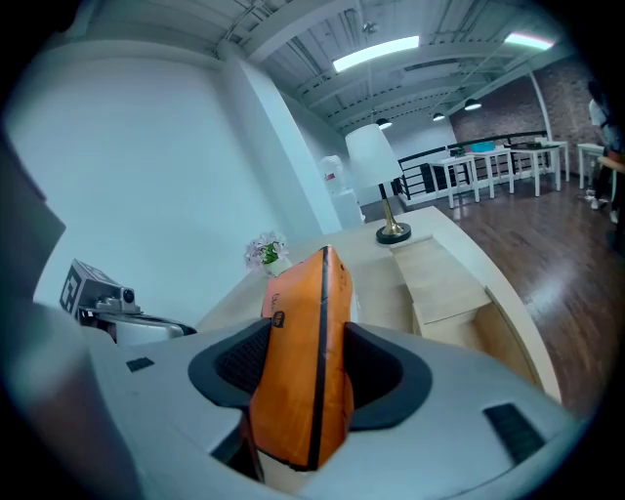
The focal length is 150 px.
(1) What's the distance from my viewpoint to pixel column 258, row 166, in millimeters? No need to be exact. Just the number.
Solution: 1086
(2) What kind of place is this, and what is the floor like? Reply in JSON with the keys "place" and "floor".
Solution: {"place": "large open indoor room", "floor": "dark wood"}
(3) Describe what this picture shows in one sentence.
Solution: A gripper holds an orange packet with a dark stripe above a light wooden table that has a lamp, flowers and an open wooden box on it.
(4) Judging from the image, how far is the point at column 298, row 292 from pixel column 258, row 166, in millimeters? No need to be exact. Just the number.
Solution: 1270
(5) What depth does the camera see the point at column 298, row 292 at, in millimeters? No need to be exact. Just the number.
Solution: 102
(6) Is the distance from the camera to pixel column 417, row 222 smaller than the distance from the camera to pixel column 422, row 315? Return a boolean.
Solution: False
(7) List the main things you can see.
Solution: orange packet, gripper, lamp, flowers, wooden box, tables
